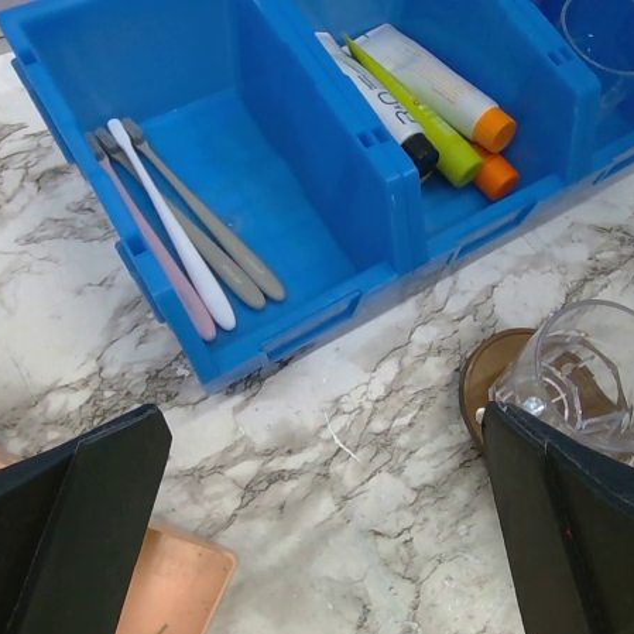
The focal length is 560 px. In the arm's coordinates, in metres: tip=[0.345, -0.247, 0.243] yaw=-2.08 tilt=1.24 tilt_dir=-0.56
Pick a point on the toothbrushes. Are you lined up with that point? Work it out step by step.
Toothbrushes: pixel (178, 233)
Where the gripper would land if lowered vertically: (288, 498)
Gap right in the image ≈ -0.084 m
Gap up in the image ≈ 0.177 m
Image right, in the arm's axes = (cos(yaw), sin(yaw)) = (cos(-2.08), sin(-2.08)) = (-0.487, -0.873)
Image up, in the arm's axes = (-sin(yaw), cos(yaw)) = (0.873, -0.487)
Move = gap right * image right + gap up * image up = -0.084 * (-0.487, -0.873) + 0.177 * (0.873, -0.487) = (0.195, -0.013) m
Goal = tip + move = (0.345, -0.247) + (0.195, -0.013) = (0.540, -0.260) m
Length of the move = sqrt(0.195^2 + (-0.013)^2) = 0.195 m
Lined up (within 0.02 m)? 0.195 >= 0.02, so no
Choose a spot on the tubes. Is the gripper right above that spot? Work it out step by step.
Tubes: pixel (438, 85)
Where the gripper would land if lowered vertically: (288, 498)
Gap right in the image ≈ 0.103 m
Gap up in the image ≈ 0.304 m
Image right, in the arm's axes = (cos(yaw), sin(yaw)) = (cos(-2.08), sin(-2.08)) = (-0.487, -0.873)
Image up, in the arm's axes = (-sin(yaw), cos(yaw)) = (0.873, -0.487)
Move = gap right * image right + gap up * image up = 0.103 * (-0.487, -0.873) + 0.304 * (0.873, -0.487) = (0.215, -0.238) m
Goal = tip + move = (0.345, -0.247) + (0.215, -0.238) = (0.560, -0.485) m
Length of the move = sqrt(0.215^2 + (-0.238)^2) = 0.321 m
Lined up (within 0.02 m)? 0.321 >= 0.02, so no
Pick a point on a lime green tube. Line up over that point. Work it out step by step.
Lime green tube: pixel (428, 124)
Where the gripper would land if lowered vertically: (288, 498)
Gap right in the image ≈ 0.093 m
Gap up in the image ≈ 0.267 m
Image right, in the arm's axes = (cos(yaw), sin(yaw)) = (cos(-2.08), sin(-2.08)) = (-0.487, -0.873)
Image up, in the arm's axes = (-sin(yaw), cos(yaw)) = (0.873, -0.487)
Move = gap right * image right + gap up * image up = 0.093 * (-0.487, -0.873) + 0.267 * (0.873, -0.487) = (0.188, -0.211) m
Goal = tip + move = (0.345, -0.247) + (0.188, -0.211) = (0.533, -0.458) m
Length of the move = sqrt(0.188^2 + (-0.211)^2) = 0.283 m
Lined up before moving (within 0.02 m)? 0.283 >= 0.02, so no
